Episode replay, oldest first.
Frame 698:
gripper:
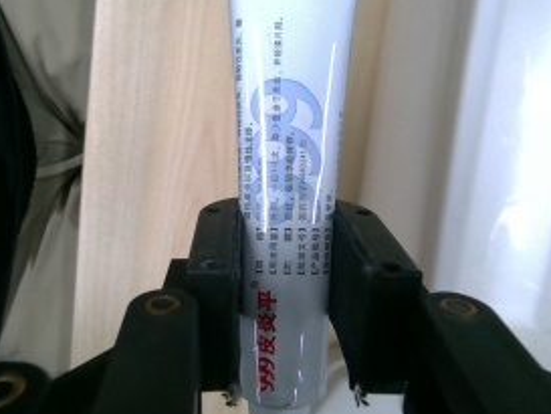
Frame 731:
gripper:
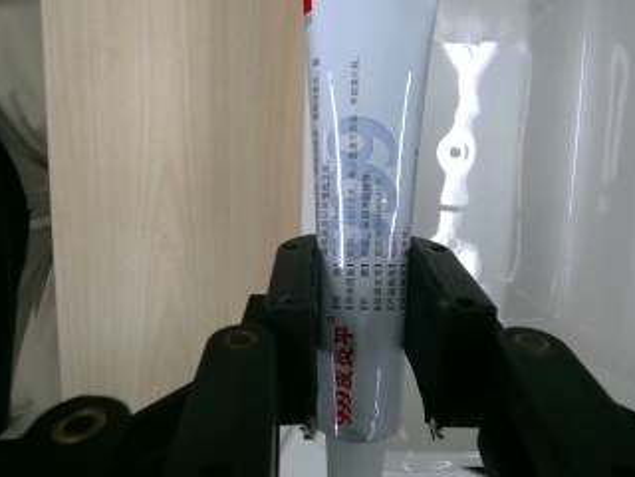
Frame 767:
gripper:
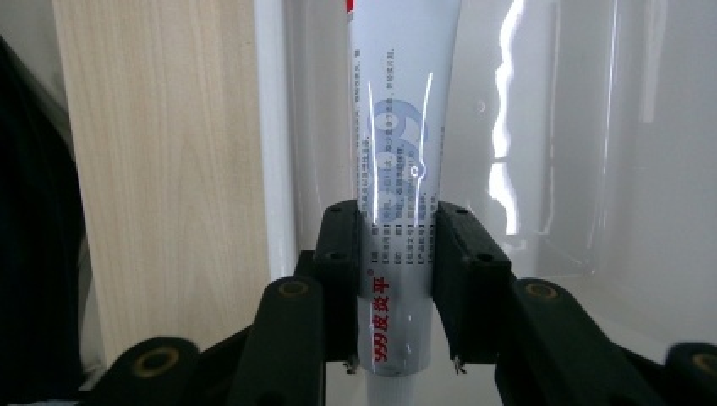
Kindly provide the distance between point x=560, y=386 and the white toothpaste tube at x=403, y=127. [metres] Approximately 0.058 meters.
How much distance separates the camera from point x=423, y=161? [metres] Approximately 0.088 meters.
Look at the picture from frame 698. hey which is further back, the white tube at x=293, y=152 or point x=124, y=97 Point x=124, y=97.
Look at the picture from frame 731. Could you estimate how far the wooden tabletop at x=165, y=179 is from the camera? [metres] Approximately 0.259 meters.
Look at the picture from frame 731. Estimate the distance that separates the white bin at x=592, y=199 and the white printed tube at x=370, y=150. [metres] Approximately 0.248 meters.
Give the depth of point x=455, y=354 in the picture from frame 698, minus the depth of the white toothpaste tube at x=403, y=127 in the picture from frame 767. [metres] -0.024 meters.
